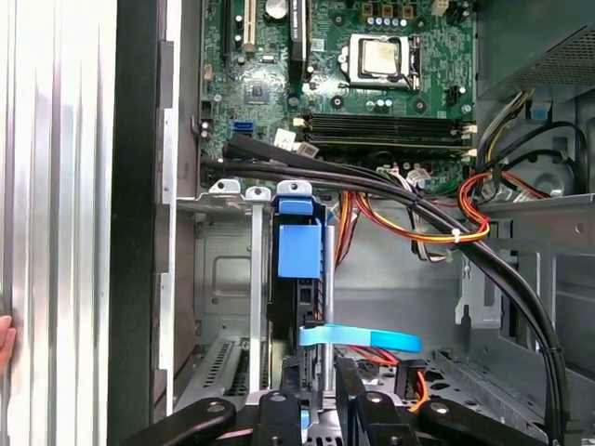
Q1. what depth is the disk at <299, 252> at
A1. About 18.2cm from the camera.

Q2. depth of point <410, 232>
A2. About 24.9cm from the camera.

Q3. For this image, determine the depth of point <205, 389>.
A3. The camera is 21.9cm from point <205, 389>.

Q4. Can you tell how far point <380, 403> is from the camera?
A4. It's about 10.5cm away.

